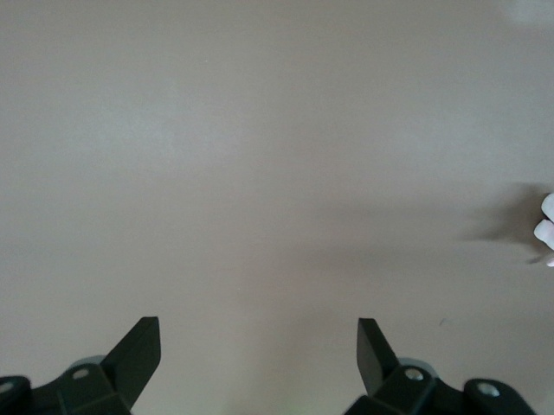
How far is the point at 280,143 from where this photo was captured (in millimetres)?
620

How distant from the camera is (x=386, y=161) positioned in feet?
2.067

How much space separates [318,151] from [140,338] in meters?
0.533

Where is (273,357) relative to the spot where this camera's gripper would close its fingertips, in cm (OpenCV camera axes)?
(-0.1, 23.5, 51.5)

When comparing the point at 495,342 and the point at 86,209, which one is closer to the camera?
the point at 86,209

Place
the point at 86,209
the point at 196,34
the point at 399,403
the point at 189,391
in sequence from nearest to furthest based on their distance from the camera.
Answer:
the point at 399,403
the point at 196,34
the point at 86,209
the point at 189,391

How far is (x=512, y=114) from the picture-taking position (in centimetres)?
62.3

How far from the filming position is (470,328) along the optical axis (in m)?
0.681

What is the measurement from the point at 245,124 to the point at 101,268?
0.391 metres

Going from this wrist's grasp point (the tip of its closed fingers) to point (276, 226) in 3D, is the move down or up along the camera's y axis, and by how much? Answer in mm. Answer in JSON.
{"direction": "up", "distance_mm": 32}

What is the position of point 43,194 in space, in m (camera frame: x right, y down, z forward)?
(-0.441, -0.030, 0.622)

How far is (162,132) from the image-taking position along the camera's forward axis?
0.612 m

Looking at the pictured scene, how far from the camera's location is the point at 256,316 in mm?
666

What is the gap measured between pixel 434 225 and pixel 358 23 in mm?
399

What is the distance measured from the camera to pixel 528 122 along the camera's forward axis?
626 mm

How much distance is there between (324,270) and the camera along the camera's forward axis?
2.152ft

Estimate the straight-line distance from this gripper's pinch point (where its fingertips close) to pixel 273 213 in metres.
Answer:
0.477

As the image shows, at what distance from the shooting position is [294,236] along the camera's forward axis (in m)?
0.645

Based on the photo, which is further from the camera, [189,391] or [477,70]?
[189,391]

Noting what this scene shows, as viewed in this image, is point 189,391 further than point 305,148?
Yes

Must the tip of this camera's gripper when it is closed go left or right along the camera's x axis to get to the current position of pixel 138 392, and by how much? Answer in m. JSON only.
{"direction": "left", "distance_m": 0.045}

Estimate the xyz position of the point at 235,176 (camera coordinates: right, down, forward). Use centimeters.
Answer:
(-8.2, -6.4, 62.6)

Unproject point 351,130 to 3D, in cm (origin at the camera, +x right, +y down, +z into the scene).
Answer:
(13.3, -15.0, 62.0)

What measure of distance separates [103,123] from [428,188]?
0.617 m

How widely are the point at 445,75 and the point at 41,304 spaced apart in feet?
2.899

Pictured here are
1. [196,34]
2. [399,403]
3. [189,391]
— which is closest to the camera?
[399,403]

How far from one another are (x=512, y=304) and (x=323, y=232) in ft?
1.376
